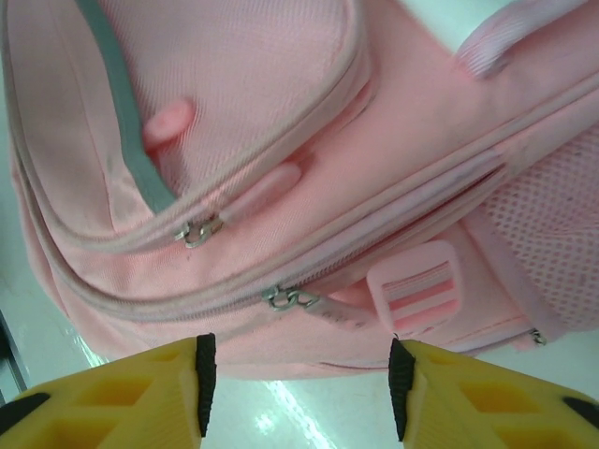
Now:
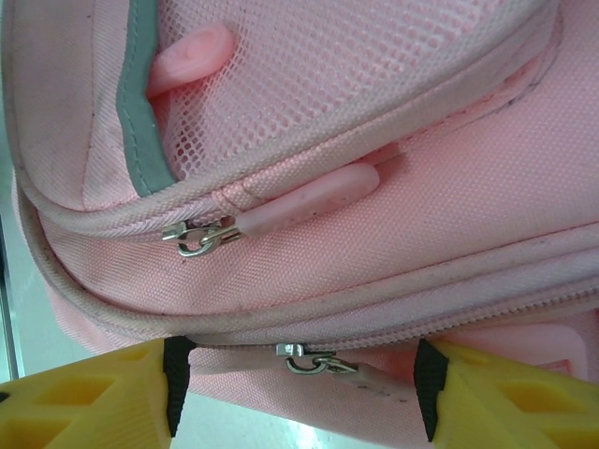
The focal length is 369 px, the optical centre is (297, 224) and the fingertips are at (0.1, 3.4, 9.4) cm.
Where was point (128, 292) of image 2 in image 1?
[152, 289]
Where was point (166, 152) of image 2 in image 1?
[166, 182]
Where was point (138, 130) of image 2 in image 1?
[145, 174]
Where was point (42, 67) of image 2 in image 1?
[58, 152]
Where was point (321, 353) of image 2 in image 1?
[290, 289]
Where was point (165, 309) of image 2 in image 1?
[181, 292]
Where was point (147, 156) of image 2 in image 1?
[154, 188]
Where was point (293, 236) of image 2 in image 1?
[258, 219]
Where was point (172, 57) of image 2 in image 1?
[154, 126]
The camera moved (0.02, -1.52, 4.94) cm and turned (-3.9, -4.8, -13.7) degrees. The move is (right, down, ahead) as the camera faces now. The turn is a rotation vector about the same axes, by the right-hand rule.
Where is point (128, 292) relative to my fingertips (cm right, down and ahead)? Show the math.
In image 1: (152, 289)
Lens distortion: small
Without the rotation = (152, 289) rotated by (3.9, 4.8, 13.7) degrees = (179, 231)
Shift in y = 231 - 292 = -61 px
Pixels from centre = 231 - 224 = 7 px
Depth = (focal length × move down - pixels from centre × move ahead) / shift = (369 × (-1.52) - 7 × 4.94) / (-61) = (-560.88 - 34.58) / (-61) = -595.46 / (-61) = 9.8 cm
Right of the camera = (x - centre x) × depth / focal length = (128 - 297) × 9.8 / 369 = -4.5 cm
Down from the camera = (y - centre y) × depth / focal length = (292 - 224) × 9.8 / 369 = 1.8 cm
Offset = (right, down, depth) - fingertips = (-4.5, 1.8, 9.8) - (0.1, 3.4, 9.4) = (-4.6, -1.6, 0.4) cm
Is that point where the fingertips would close? maybe
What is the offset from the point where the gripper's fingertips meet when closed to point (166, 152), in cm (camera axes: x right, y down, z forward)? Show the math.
In image 1: (166, 182)
Lens distortion: small
Without the rotation = (166, 182) rotated by (3.9, 4.8, 13.7) degrees = (215, 132)
Shift in x = 215 - 166 = 49 px
Pixels from centre = 215 - 297 = -82 px
Depth = (focal length × move right - pixels from centre × move ahead) / shift = (369 × 0.02 - (-82) × 4.94) / 49 = (7.38 - (-405.08)) / 49 = 412.46 / 49 = 8.4 cm
Right of the camera = (x - centre x) × depth / focal length = (166 - 297) × 8.4 / 369 = -3.0 cm
Down from the camera = (y - centre y) × depth / focal length = (152 - 224) × 8.4 / 369 = -1.6 cm
Offset = (right, down, depth) - fingertips = (-3.0, -1.6, 8.4) - (0.1, 3.4, 9.4) = (-3.1, -5.0, -1.0) cm
Is that point where the fingertips would close? no
